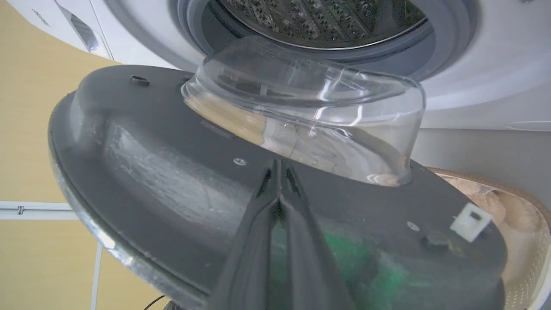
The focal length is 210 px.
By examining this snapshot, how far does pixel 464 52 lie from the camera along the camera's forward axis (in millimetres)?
206

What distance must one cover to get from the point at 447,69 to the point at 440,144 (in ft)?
1.193

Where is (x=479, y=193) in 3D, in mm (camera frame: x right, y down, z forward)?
(391, 78, 388)

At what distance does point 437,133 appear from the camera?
21.18 inches

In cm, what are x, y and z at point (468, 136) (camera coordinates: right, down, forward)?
(45.5, -3.8, 48.3)

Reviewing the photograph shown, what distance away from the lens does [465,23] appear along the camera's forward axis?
0.166 meters

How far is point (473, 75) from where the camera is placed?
0.242 meters

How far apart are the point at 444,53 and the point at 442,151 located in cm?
40.8

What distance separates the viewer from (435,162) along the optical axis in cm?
53.0

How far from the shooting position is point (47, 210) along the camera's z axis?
0.776m

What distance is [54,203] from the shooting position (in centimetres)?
78.5

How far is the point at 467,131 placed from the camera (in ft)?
1.579

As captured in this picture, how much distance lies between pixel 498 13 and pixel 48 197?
1.237 metres

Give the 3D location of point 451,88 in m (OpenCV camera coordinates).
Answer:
(0.246, -0.089, 0.286)

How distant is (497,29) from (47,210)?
1.265m

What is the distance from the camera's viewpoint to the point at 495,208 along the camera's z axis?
0.390m

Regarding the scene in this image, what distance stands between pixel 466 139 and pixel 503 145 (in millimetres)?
67
